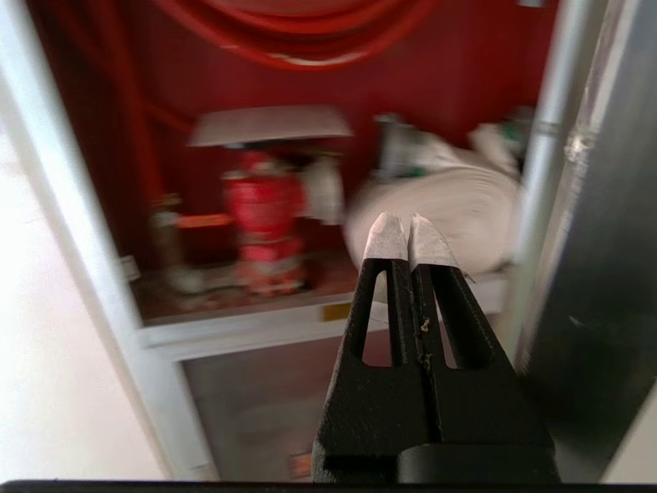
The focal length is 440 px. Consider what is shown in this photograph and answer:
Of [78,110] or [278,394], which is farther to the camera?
[278,394]

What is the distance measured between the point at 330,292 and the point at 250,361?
0.587ft

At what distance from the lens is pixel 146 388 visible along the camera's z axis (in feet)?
2.455

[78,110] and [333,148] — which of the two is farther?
[333,148]

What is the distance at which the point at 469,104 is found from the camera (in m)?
0.722

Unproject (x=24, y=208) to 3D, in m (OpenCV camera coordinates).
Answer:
(-0.504, -0.063, 0.783)

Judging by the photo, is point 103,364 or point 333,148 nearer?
point 333,148

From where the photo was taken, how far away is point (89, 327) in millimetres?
935

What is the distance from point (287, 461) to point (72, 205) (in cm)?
65.9

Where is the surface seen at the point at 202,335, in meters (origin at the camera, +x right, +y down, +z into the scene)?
(-0.192, 0.136, 0.702)

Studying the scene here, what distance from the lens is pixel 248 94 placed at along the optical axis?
676 mm

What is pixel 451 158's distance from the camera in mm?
663

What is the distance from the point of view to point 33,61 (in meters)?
0.470

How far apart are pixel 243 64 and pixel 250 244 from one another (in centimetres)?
26.1

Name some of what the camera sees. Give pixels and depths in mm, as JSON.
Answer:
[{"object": "rolled hose", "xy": [461, 206], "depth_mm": 691}, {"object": "card", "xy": [271, 124], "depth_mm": 601}]

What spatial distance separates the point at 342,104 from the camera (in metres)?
0.697

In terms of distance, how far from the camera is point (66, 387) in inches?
39.97

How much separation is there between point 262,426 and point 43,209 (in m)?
0.538
